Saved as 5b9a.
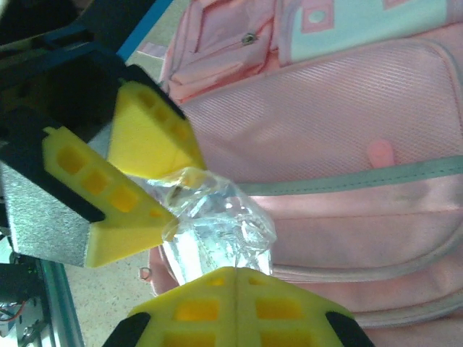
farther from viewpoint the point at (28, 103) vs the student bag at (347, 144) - The student bag at (347, 144).
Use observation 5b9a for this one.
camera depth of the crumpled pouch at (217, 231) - 12 centimetres.
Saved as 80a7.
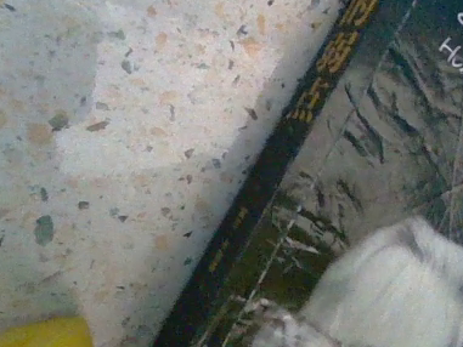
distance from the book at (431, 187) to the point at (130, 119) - 7 centimetres.
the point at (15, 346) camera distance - 8 centimetres.
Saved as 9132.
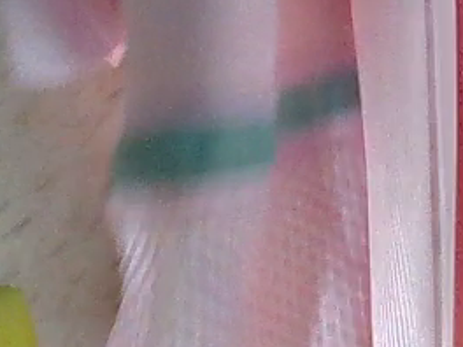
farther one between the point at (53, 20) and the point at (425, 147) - The point at (53, 20).
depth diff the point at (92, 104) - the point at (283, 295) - 7 centimetres.
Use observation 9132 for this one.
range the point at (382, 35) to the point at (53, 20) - 9 centimetres.
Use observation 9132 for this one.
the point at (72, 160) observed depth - 19 centimetres.
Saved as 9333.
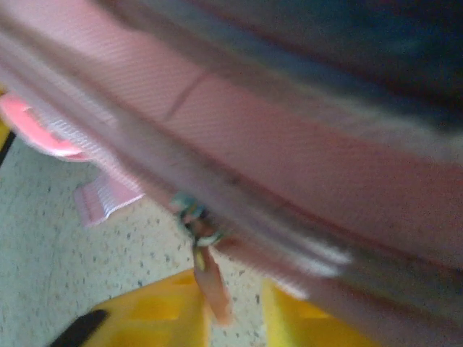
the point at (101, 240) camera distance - 18 centimetres.
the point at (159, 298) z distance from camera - 7 centimetres.
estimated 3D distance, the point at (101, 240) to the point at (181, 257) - 6 centimetres.
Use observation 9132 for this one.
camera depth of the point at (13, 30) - 17 centimetres.
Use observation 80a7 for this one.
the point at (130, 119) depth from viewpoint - 9 centimetres.
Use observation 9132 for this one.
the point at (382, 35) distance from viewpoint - 12 centimetres.
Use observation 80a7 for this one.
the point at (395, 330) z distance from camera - 11 centimetres.
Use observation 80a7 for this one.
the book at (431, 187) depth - 11 centimetres.
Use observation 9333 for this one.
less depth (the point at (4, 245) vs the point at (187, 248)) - The point at (187, 248).
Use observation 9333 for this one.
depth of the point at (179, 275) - 8 centimetres.
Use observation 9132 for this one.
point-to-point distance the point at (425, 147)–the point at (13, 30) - 11 centimetres.
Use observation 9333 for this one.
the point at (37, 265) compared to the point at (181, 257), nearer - The point at (181, 257).
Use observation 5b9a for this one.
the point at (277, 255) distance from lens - 18 centimetres.
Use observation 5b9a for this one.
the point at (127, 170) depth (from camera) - 17 centimetres.
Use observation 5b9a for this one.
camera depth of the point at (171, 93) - 29 centimetres.
